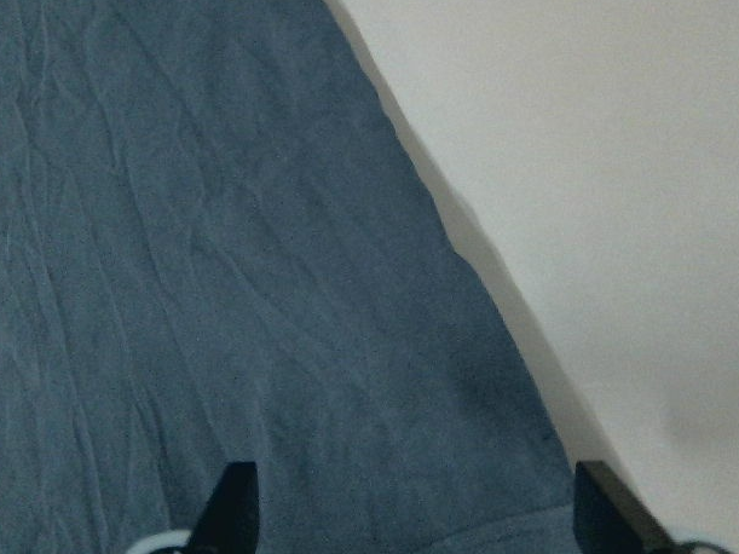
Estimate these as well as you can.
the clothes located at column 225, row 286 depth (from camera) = 10 inches.
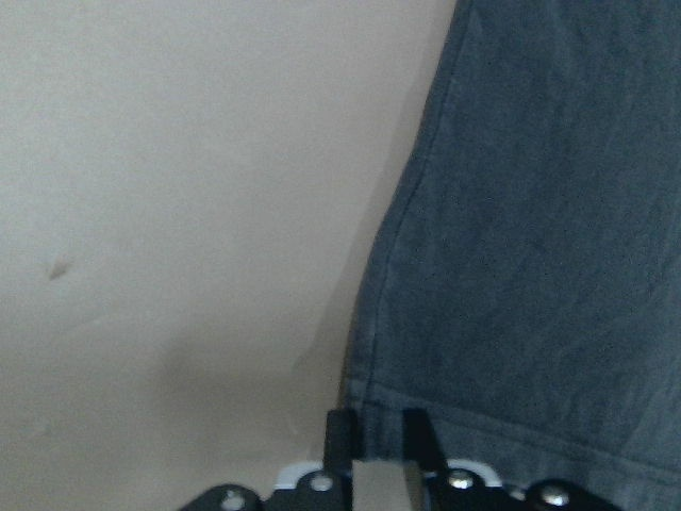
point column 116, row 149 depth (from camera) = 6 inches.
